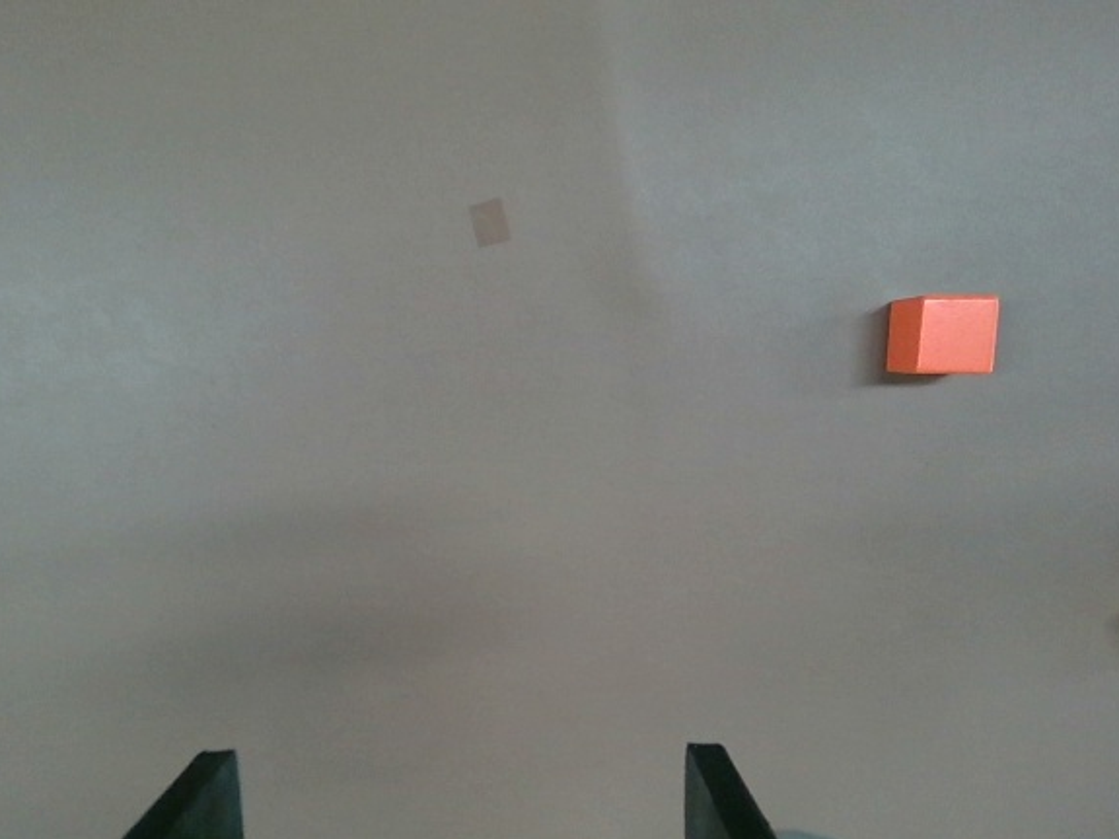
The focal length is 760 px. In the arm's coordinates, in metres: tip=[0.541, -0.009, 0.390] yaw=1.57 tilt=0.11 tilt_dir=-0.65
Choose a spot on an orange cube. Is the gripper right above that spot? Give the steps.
Orange cube: at (938, 331)
Going straight down, the gripper lands at: (535, 466)
Offset right in the image ≈ 0.260 m
Offset up in the image ≈ 0.092 m
Image right, in the arm's axes = (cos(yaw), sin(yaw)) = (cos(1.57), sin(1.57)) = (0.001, 1.000)
Image up, in the arm's axes = (-sin(yaw), cos(yaw)) = (-1.000, 0.001)
Move = offset right × image right + offset up × image up = 0.260 × (0.001, 1.000) + 0.092 × (-1.000, 0.001) = (-0.092, 0.260) m
New position = tip + move = (0.541, -0.009) + (-0.092, 0.260) = (0.449, 0.251) m
Distance to move = √((-0.092)² + 0.260²) = 0.276 m
Lined up (within 0.02 m)? 0.276 ≥ 0.02, so no
